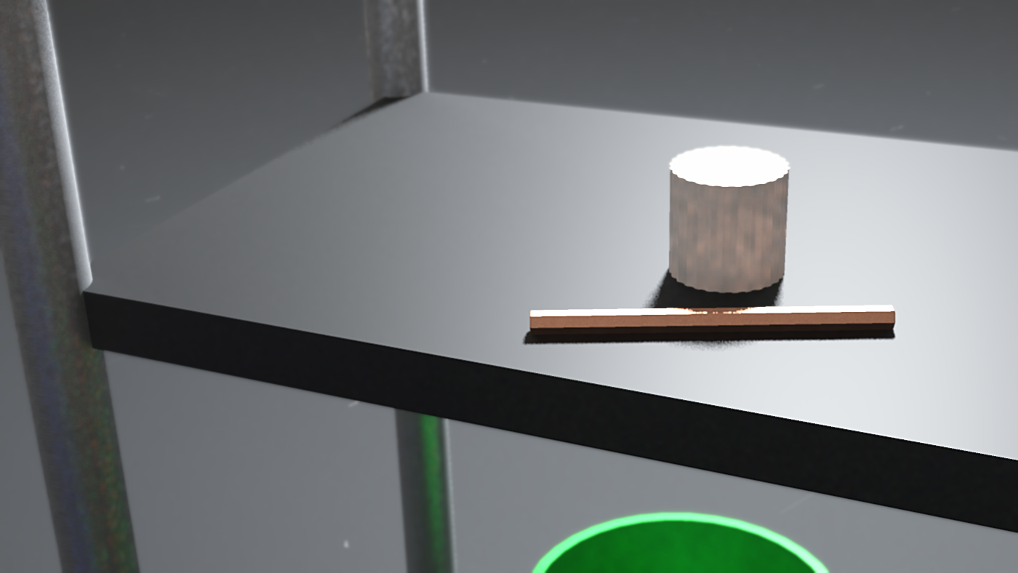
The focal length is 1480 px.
I'd like to know the distance between the surface at [408, 465] and the surface at [44, 414].
20.0 cm
I'd like to know the distance between the surface at [718, 409] and the cap at [728, 219].
5.5 cm
I'd like to know the distance between the surface at [417, 543] and the surface at [675, 569].
11.3 cm
I'd like to know the distance between the surface at [398, 532] and the surface at [545, 258].
31.9 cm
